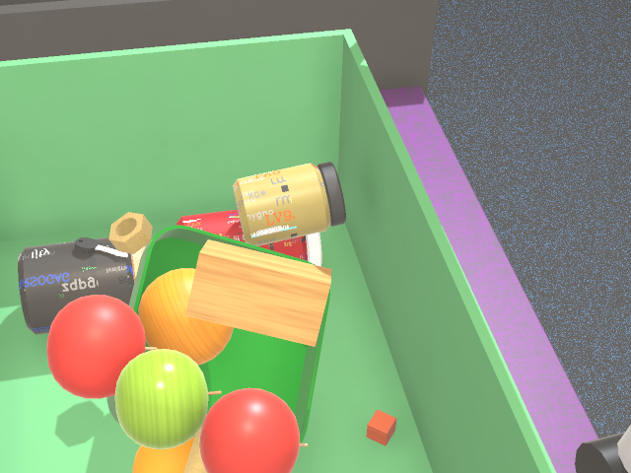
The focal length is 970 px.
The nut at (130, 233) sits 84.3 cm from the camera.
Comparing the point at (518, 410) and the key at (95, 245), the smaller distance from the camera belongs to the point at (518, 410).
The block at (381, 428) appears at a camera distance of 85.7 cm.
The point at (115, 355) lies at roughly 72.8 cm from the camera.
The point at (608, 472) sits 66.1 cm from the camera.
